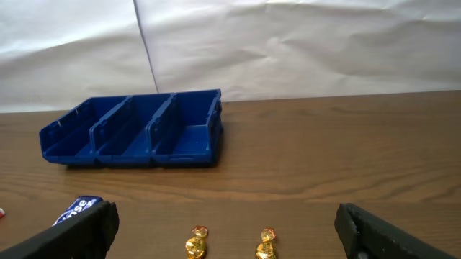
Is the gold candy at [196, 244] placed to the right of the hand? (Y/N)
N
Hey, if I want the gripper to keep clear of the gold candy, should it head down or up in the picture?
up
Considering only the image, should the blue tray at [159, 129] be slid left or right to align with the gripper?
right
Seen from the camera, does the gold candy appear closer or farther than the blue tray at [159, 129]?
closer
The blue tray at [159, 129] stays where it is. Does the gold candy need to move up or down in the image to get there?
up
